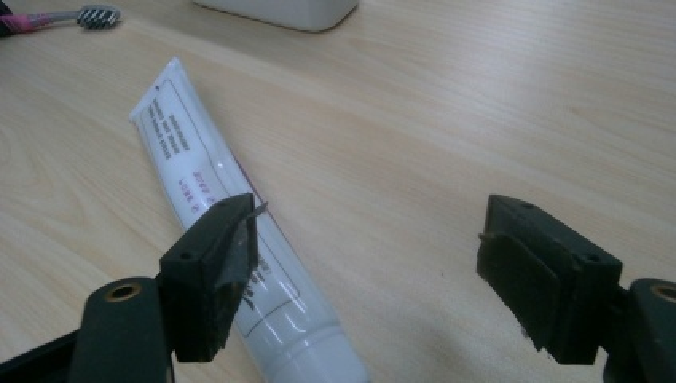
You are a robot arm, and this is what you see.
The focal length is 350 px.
depth at pixel x=600, y=331 (cm):
6.6
range pixel x=600, y=331 to pixel x=399, y=19 (cm):
24.2
farther item, pixel x=399, y=19 vs pixel x=587, y=355:
pixel x=399, y=19
